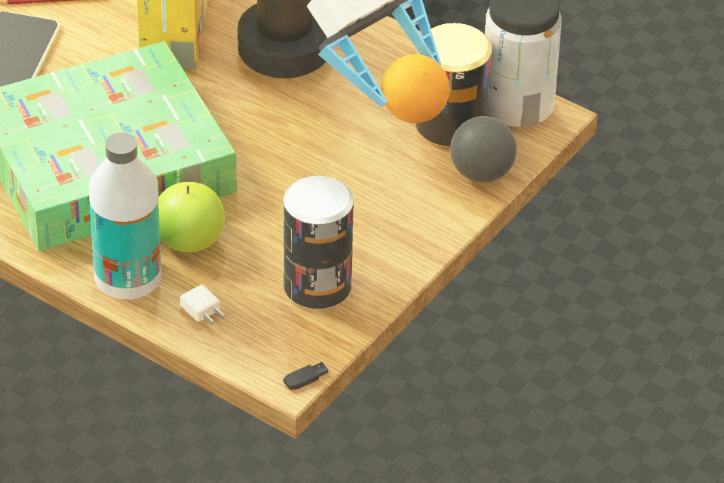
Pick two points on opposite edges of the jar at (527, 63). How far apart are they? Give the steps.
Real span ≈ 6.8 cm
Endpoints: (491, 63), (557, 63)
Span in pixels = 557 − 491 = 66 px
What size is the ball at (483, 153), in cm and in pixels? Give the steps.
Real span ≈ 6.5 cm
Endpoints: (483, 116), (483, 182)
Span in pixels = 182 − 116 = 66 px
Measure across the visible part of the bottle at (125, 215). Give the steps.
Real span ≈ 6.4 cm
Endpoints: (91, 217), (158, 214)
Span in pixels = √((158 − 91)² + (217 − 214)²) = 67 px
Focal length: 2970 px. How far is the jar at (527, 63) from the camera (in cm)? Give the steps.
Distance = focal length × real span / span in pixels = 2970 × 6.8 / 66 = 306.0 cm
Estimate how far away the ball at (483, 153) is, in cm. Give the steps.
Distance = focal length × real span / span in pixels = 2970 × 6.5 / 66 = 292.5 cm
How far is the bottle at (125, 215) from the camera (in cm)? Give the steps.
Distance = focal length × real span / span in pixels = 2970 × 6.4 / 67 = 283.7 cm
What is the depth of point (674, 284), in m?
4.111
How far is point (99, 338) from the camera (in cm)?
401.7
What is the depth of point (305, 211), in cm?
278.5
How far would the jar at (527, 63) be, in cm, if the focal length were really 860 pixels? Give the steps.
Distance = focal length × real span / span in pixels = 860 × 6.8 / 66 = 88.6 cm
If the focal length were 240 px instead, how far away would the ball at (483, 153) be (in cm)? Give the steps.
Distance = focal length × real span / span in pixels = 240 × 6.5 / 66 = 23.6 cm
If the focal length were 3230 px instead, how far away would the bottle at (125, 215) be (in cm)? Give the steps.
Distance = focal length × real span / span in pixels = 3230 × 6.4 / 67 = 308.5 cm
